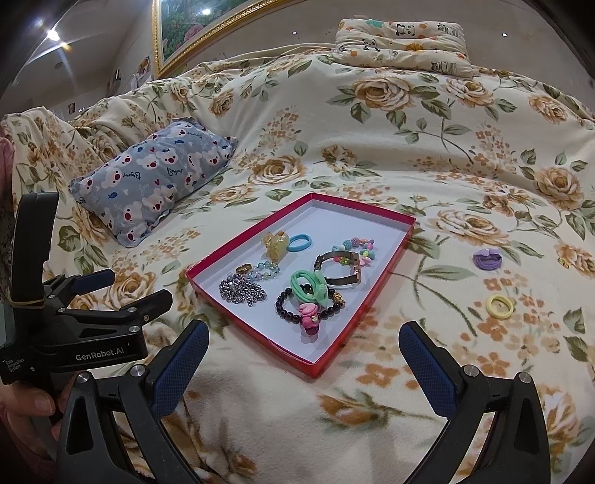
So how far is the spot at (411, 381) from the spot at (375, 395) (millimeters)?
32 mm.
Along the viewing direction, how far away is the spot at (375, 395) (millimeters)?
148 mm.
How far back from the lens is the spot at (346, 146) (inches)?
22.9 in.
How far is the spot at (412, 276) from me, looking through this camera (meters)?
0.267 m.
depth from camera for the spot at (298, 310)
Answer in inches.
9.7 in.
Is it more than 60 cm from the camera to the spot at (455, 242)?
No.
